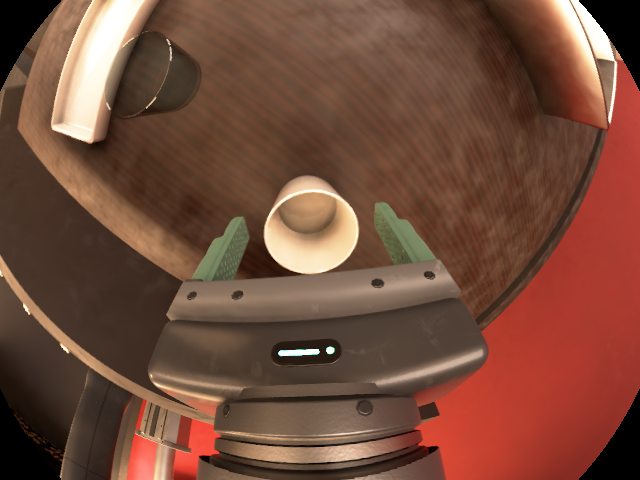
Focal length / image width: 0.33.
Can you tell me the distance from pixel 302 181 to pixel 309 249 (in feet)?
0.238

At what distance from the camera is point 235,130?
0.190 meters

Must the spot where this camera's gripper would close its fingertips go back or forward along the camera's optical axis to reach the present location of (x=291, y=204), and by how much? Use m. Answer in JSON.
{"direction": "forward", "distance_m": 0.067}

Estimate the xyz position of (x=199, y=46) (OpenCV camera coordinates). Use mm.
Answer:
(-129, -207, 133)

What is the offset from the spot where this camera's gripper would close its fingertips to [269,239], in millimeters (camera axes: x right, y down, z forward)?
(-36, 15, 19)

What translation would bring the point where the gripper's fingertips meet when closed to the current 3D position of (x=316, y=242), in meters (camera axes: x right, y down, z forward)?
(0.004, 0.018, 0.072)

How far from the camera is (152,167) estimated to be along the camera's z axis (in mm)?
191

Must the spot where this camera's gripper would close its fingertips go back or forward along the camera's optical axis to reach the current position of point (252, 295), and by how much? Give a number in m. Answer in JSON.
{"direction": "back", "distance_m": 0.092}

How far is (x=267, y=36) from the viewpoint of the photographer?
141 mm

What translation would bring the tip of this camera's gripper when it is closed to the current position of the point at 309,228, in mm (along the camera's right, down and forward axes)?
(-4, 2, 84)

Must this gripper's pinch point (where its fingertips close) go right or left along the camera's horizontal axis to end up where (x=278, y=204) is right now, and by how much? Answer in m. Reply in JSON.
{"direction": "left", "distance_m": 0.024}

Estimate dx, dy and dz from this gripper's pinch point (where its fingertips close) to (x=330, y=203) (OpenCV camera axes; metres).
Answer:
(0.020, -0.025, 0.072)

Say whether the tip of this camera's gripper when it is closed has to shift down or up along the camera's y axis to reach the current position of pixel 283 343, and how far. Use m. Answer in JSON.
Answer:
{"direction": "down", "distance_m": 0.044}

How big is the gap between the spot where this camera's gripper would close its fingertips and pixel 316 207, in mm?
75

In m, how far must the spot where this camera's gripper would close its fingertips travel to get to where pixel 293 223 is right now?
0.082

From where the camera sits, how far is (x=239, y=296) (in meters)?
0.071

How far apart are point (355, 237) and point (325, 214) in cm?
6.8

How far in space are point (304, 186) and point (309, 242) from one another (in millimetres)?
80

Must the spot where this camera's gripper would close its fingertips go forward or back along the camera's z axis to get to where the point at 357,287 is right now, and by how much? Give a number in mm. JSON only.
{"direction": "back", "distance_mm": 92}

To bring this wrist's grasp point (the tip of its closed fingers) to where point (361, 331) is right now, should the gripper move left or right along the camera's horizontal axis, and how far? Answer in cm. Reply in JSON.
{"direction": "right", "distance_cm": 2.0}
